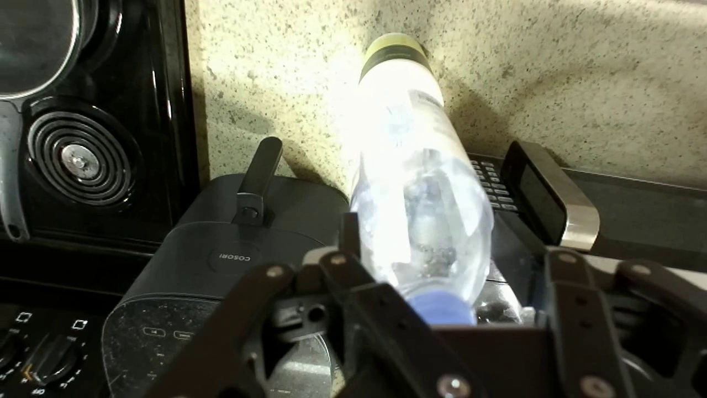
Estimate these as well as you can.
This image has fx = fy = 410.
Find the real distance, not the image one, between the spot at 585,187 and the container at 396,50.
around 12.2 in

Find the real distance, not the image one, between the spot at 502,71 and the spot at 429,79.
around 9.8 in

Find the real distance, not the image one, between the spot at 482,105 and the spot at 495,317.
around 12.1 in

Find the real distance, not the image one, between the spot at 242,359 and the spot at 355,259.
around 1.9 in

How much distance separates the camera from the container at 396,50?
around 16.3 in

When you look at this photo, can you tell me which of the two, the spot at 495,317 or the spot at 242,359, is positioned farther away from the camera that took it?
the spot at 495,317

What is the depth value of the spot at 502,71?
around 21.9 in

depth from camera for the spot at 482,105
around 22.8 in

